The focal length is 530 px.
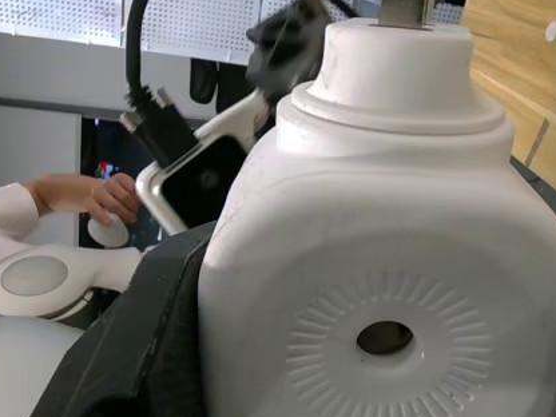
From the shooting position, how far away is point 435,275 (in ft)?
0.23

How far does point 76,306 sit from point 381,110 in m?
0.28

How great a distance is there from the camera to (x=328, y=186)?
0.218 feet

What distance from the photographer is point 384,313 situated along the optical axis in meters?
0.07

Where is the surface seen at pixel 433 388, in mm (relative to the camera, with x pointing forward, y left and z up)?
(78, -24, -27)

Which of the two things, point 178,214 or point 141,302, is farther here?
point 178,214

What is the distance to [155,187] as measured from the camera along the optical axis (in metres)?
0.21

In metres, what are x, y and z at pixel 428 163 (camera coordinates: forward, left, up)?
(0.068, -0.020, 0.006)

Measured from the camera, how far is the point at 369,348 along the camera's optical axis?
8.0 cm

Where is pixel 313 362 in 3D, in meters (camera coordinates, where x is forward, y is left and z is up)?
(0.078, -0.005, -0.023)

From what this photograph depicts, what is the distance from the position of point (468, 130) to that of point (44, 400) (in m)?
0.06

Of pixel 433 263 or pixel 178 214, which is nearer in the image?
pixel 433 263

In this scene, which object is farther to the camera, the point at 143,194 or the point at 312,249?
the point at 143,194

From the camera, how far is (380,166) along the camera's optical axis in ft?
0.23

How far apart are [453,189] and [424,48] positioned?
0.02 m

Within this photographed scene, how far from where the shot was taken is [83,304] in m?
0.31

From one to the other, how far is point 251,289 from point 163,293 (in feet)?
0.04

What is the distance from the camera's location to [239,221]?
0.07 meters

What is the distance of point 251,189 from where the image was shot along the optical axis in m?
0.07
